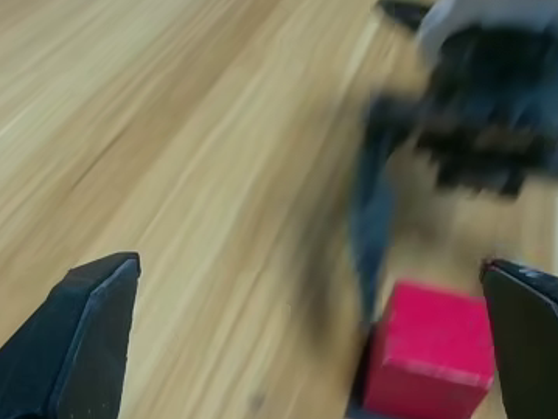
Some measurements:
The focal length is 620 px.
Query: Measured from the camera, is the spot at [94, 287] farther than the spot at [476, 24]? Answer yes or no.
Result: no
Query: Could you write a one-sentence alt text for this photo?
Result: A blurry view from a gripper shows a pinkish-red block on a wood-grain surface, with another dark robotic device reaching in beside it.
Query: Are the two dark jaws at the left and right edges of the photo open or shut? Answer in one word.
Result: Open
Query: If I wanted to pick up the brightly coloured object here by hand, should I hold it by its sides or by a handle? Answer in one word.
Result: Sides
